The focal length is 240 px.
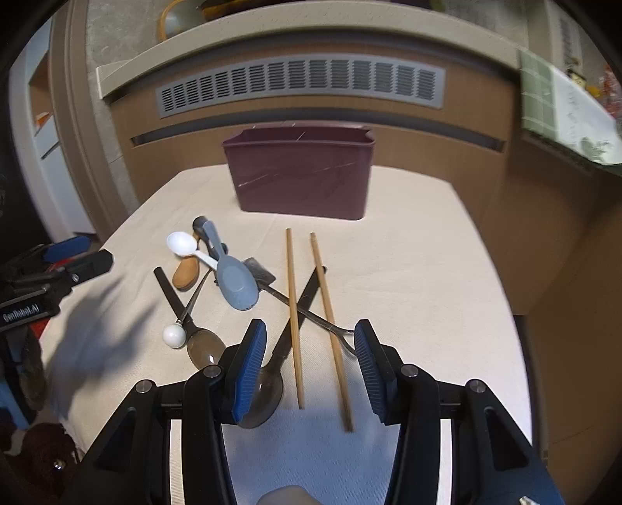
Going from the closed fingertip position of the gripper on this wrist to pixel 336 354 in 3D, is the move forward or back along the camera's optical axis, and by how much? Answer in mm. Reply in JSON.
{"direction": "forward", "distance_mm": 48}

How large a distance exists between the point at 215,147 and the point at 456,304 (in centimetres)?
52.3

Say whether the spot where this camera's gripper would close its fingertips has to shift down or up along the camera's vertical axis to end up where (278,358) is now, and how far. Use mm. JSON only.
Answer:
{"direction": "down", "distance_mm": 38}

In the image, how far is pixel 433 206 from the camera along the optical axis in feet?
1.08

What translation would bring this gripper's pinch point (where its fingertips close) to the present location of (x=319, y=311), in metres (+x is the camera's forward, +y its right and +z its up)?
(0.079, 0.008, -0.006)

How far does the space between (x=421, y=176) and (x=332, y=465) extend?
45.8 centimetres

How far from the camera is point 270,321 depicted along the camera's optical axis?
204 mm

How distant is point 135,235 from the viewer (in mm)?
312

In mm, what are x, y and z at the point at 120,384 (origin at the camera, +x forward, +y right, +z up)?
(149, -176, -112)

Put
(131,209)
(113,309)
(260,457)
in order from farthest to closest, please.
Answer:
(131,209), (113,309), (260,457)

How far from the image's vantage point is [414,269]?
0.24m

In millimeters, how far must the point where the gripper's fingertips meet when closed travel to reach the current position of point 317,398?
66

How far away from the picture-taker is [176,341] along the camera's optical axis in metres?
0.18

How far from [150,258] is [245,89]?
1.138 feet

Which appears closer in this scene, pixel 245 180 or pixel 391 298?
pixel 391 298

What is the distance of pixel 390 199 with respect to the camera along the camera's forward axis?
34.2 cm

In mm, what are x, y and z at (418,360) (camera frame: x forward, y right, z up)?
(169, 89, -79)

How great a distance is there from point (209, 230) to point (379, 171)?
12.25 inches

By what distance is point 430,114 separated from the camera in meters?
0.32

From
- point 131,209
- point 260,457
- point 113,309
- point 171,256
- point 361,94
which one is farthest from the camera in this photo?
point 131,209

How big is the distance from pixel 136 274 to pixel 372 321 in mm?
284

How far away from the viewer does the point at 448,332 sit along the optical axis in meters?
0.18

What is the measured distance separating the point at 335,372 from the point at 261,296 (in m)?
0.10

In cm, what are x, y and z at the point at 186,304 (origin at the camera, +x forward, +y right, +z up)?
(21.7, -12.4, -4.2)

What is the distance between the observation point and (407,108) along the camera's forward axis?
0.33 meters

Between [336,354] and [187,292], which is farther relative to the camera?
[187,292]

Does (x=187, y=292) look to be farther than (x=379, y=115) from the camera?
No
